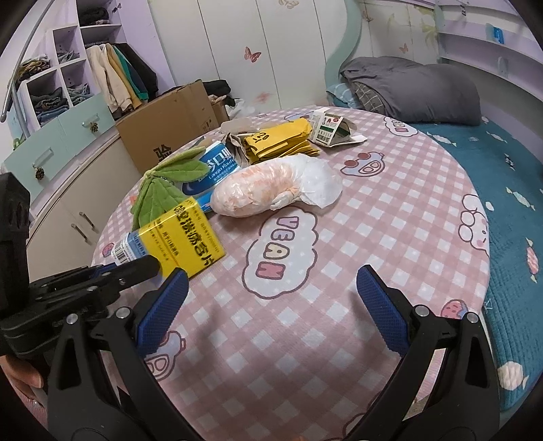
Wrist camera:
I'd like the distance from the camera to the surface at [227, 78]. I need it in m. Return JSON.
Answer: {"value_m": 1.321}
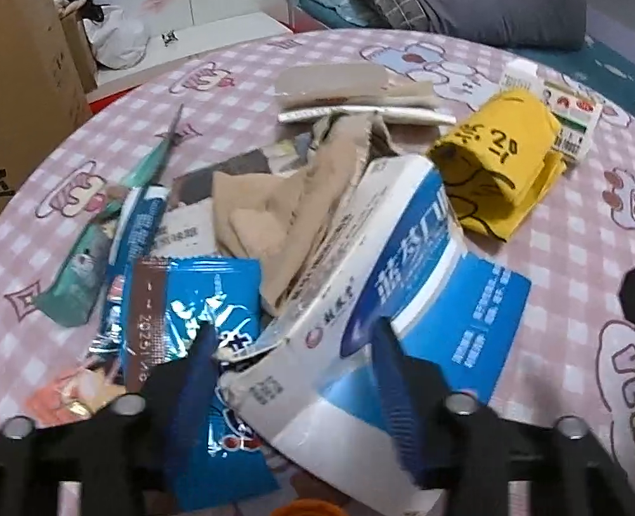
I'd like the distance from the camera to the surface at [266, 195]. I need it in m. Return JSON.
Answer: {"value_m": 0.167}
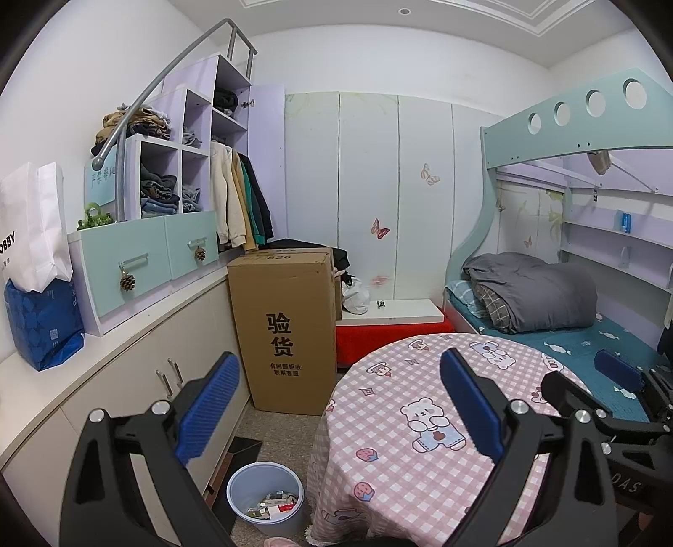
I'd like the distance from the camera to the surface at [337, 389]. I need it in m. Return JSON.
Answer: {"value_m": 0.473}
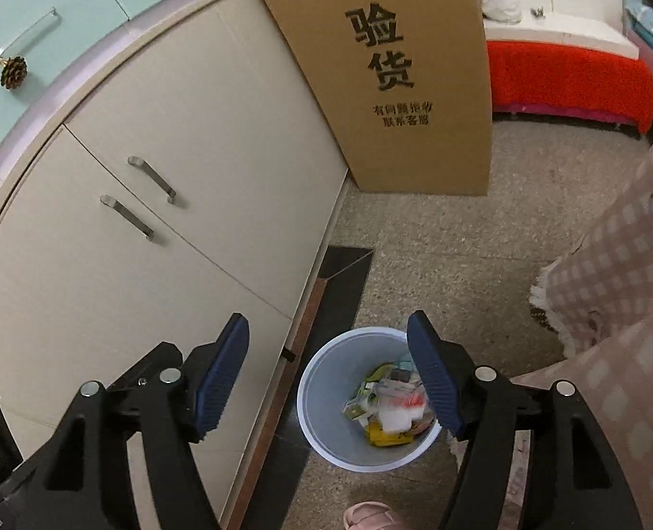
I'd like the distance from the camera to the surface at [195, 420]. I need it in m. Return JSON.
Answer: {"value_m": 0.064}
